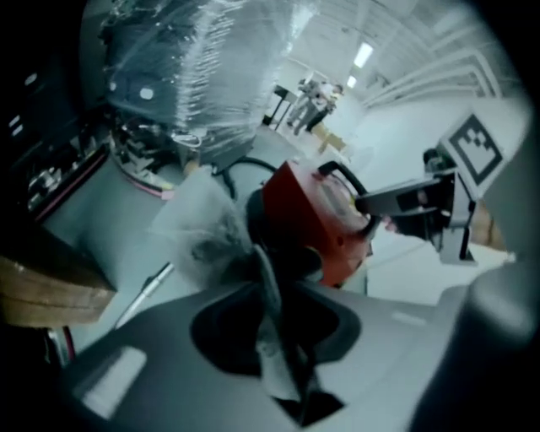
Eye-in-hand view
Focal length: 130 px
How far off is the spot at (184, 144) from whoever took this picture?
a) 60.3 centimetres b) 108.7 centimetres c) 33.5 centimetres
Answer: c
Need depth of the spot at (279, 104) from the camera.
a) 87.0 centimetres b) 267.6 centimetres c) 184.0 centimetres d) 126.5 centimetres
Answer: d
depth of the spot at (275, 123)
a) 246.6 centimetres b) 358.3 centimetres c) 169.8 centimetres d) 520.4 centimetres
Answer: c
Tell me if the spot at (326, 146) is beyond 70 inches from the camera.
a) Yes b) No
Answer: a
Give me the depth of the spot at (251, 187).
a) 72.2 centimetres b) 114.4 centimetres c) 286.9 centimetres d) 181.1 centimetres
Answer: a
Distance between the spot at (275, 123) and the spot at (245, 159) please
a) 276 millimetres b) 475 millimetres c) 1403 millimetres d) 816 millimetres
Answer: c
